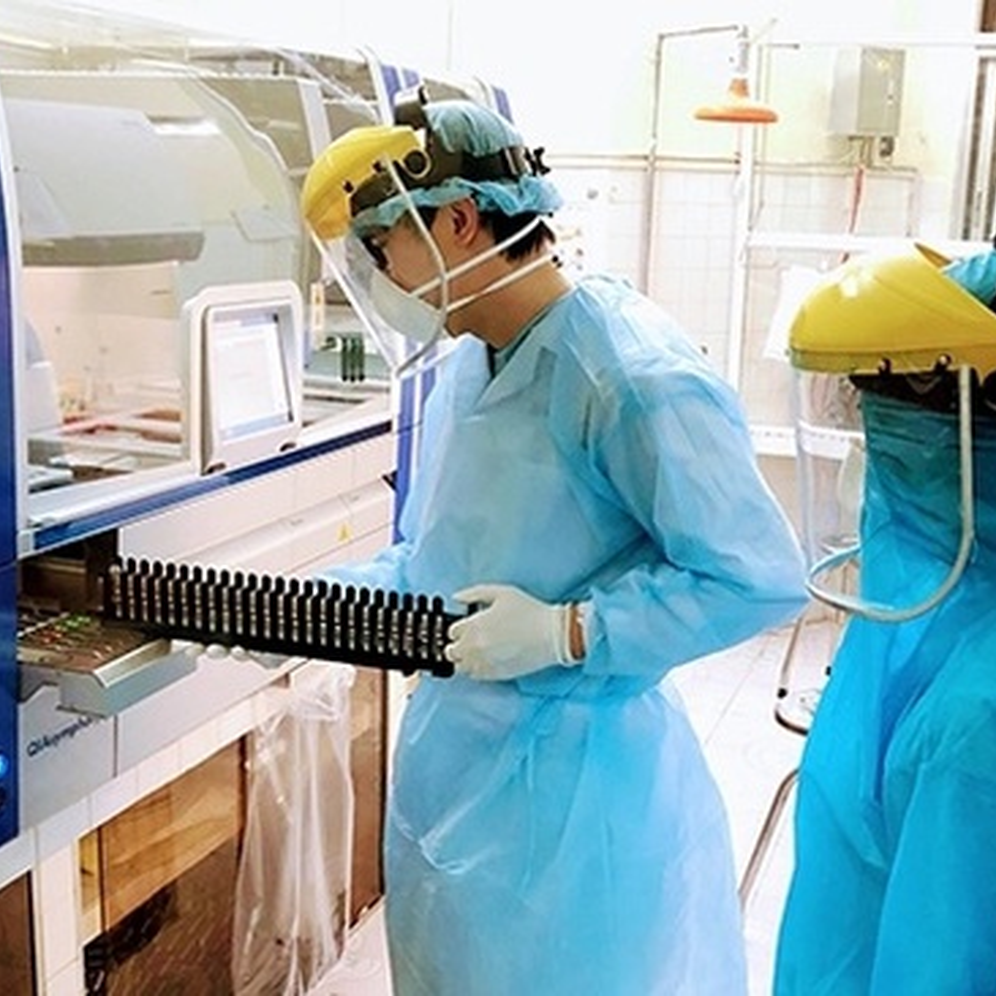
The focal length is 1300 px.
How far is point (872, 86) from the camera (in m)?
4.160
